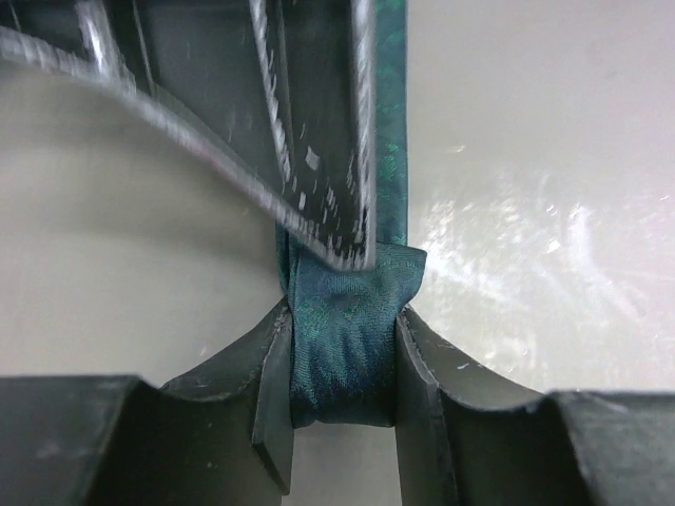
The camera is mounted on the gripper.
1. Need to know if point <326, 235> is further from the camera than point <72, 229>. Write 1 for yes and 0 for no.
0
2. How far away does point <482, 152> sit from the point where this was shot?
165 millimetres
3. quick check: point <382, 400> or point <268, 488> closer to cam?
Point <268, 488>
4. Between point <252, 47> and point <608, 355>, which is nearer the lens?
Point <252, 47>
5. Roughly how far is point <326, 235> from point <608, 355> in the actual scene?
118 millimetres
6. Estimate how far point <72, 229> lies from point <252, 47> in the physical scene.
112 millimetres
